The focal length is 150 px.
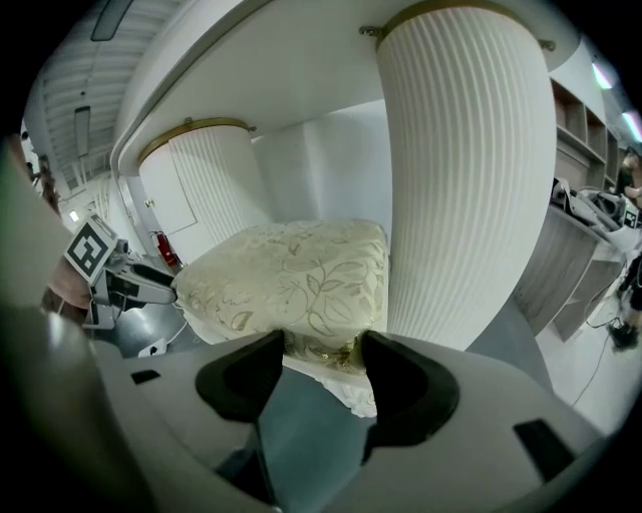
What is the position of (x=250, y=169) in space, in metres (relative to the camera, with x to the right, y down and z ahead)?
(-0.212, -0.249, 0.388)

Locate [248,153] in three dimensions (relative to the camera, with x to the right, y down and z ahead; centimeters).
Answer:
(-21.4, -29.2, 36.7)

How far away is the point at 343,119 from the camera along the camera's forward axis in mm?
452

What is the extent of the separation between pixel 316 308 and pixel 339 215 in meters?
0.625

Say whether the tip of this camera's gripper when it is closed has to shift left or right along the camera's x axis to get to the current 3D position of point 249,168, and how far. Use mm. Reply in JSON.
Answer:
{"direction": "left", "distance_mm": 206}

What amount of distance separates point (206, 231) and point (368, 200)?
23.62 inches

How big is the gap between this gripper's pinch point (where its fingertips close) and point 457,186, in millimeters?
187

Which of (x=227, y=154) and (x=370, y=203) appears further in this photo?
(x=370, y=203)

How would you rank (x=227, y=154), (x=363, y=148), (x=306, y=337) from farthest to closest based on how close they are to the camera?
(x=363, y=148) → (x=227, y=154) → (x=306, y=337)

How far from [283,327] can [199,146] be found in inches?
16.96

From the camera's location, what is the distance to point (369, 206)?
2.063 ft

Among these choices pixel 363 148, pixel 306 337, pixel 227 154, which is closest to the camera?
pixel 306 337

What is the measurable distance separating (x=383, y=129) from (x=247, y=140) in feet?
1.528

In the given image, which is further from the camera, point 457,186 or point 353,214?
point 353,214

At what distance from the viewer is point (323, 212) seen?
2.319 feet

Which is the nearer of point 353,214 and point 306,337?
point 306,337

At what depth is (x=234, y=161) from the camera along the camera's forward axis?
341mm

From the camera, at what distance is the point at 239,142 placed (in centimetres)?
33.2

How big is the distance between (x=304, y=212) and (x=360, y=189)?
29.1 cm

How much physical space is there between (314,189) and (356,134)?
28.8 centimetres

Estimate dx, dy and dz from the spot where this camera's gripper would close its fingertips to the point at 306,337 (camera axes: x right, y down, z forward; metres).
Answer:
(-0.005, 0.012, 0.003)

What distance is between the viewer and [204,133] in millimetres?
247

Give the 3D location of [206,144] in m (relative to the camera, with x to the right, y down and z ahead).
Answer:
(-0.279, -0.264, 0.263)

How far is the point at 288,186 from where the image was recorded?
0.672 meters

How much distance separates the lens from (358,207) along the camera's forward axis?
0.646 meters

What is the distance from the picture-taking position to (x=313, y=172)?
607mm
